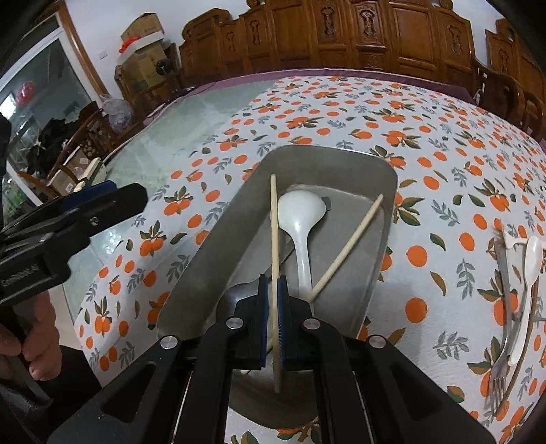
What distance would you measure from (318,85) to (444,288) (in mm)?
507

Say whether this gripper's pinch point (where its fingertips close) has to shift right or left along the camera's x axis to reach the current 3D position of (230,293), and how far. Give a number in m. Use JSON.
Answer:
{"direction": "left", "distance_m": 0.036}

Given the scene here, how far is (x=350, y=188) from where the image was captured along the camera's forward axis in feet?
0.657

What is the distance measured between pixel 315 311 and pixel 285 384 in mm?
63

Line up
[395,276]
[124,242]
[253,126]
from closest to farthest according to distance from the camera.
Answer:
[395,276], [124,242], [253,126]

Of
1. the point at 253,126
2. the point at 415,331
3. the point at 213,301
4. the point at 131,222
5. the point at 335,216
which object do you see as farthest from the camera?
the point at 253,126

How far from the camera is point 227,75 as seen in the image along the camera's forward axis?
121.3cm

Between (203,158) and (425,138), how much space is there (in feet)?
1.191

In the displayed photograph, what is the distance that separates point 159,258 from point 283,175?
0.576 ft

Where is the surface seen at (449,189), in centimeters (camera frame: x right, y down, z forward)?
(20.8, -4.8, 17.6)

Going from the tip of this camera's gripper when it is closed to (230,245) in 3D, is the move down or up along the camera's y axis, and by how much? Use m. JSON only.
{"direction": "up", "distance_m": 0.024}

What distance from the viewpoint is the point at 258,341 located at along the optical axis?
7.3 cm

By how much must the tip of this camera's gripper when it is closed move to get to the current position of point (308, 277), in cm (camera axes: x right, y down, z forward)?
(2.9, 0.1, 3.6)

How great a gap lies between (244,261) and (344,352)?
0.143m

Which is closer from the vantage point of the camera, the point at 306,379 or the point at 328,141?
the point at 306,379

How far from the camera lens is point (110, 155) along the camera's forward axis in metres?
0.526

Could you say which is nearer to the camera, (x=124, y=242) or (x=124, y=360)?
(x=124, y=360)

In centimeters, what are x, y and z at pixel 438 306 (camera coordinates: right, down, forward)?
(13.6, 6.2, 12.3)

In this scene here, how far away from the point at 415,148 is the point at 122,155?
79.9cm

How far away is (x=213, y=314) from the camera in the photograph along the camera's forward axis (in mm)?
172

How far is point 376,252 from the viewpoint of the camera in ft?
0.542

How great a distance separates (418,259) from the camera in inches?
5.95

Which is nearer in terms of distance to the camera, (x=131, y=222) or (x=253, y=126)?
(x=131, y=222)

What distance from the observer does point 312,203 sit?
186 mm

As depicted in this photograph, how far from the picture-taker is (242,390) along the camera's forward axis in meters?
0.125

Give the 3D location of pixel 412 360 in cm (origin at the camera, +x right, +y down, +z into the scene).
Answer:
(10.6, 9.7, 10.8)

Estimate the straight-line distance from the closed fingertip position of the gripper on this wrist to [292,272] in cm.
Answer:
4.9
